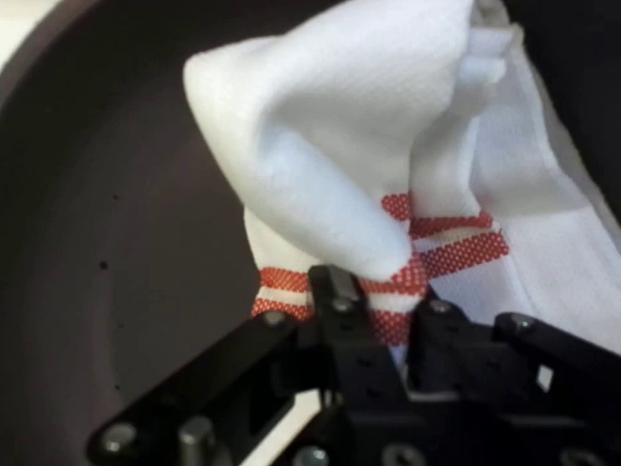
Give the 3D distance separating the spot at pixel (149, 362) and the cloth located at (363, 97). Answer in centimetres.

17.3

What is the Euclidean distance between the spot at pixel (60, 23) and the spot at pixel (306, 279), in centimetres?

11.5

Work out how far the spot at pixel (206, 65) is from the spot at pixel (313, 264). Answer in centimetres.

6.9

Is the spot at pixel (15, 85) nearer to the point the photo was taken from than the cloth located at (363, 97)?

no

